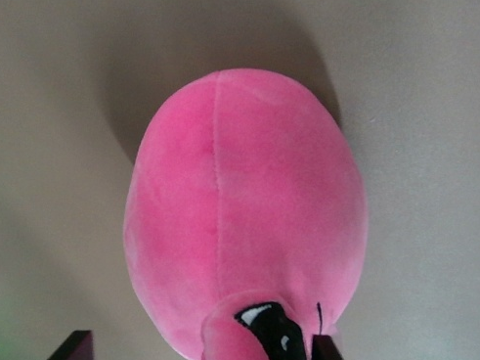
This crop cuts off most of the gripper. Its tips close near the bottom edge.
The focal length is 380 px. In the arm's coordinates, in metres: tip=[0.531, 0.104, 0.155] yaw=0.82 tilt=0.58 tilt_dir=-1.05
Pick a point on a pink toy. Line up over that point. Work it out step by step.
Pink toy: at (245, 212)
Where the gripper would land: (203, 352)
Offset right in the image ≈ 0.014 m
Offset up in the image ≈ 0.055 m
Image right, in the arm's axes = (cos(yaw), sin(yaw)) = (cos(0.82), sin(0.82)) = (0.682, 0.731)
Image up, in the arm's axes = (-sin(yaw), cos(yaw)) = (-0.731, 0.682)
Move = offset right × image right + offset up × image up = 0.014 × (0.682, 0.731) + 0.055 × (-0.731, 0.682) = (-0.031, 0.048) m
Target = tip + move = (0.531, 0.104) + (-0.031, 0.048) = (0.500, 0.152) m
Distance to move = √((-0.031)² + 0.048²) = 0.057 m
Lined up already (within 0.02 m)? 0.057 ≥ 0.02, so no
